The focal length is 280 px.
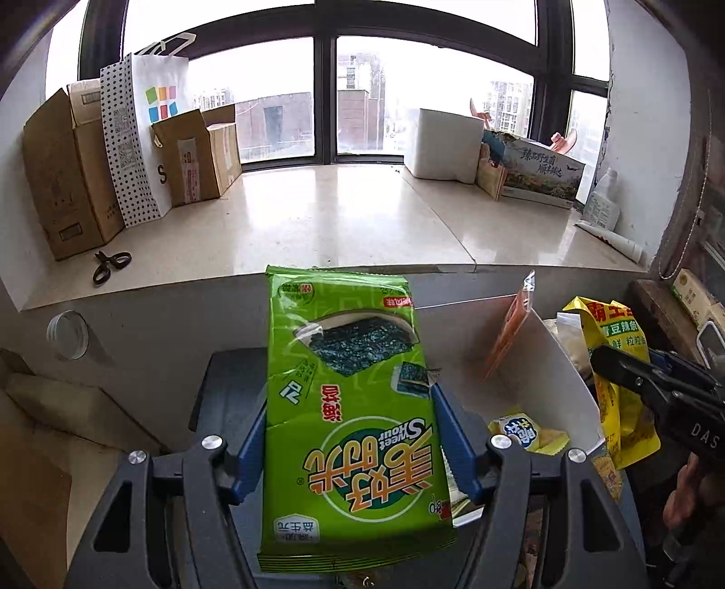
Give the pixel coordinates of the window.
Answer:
(326, 91)

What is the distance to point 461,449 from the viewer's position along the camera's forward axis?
0.266ft

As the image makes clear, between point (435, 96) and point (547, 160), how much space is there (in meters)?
0.381

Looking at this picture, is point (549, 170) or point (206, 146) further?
point (549, 170)

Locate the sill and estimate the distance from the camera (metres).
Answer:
(317, 218), 0.421 metres

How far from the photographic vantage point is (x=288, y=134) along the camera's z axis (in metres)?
0.670

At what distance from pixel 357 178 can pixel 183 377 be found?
1.828ft

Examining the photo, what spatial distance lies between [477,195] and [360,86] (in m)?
0.458

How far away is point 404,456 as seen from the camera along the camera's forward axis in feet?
0.317

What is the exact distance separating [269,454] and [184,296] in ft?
0.993

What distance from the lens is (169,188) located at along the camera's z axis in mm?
479

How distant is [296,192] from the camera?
51.9 centimetres

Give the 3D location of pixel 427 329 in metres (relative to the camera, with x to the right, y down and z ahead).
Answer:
(0.078, 0.017, 0.305)

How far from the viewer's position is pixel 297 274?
0.452ft

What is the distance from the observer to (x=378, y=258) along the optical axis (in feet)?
1.101

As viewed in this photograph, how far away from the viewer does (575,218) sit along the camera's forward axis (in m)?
0.556

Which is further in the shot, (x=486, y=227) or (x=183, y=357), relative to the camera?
(x=486, y=227)

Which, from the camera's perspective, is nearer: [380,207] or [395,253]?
[395,253]

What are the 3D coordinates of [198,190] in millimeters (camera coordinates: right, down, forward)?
(-351, -274, 500)
